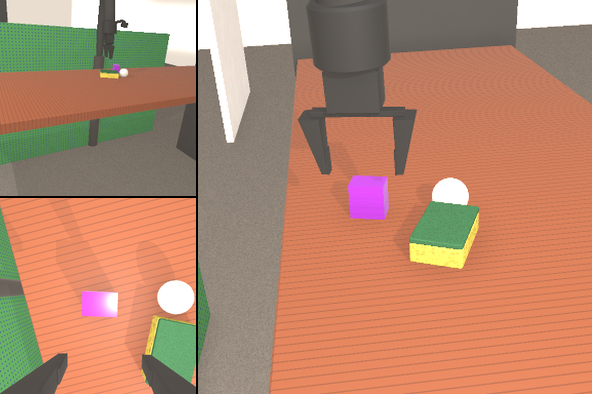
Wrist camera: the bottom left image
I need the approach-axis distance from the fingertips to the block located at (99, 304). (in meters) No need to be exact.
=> 0.04 m
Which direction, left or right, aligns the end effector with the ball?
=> right
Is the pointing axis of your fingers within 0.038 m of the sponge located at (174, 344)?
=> no
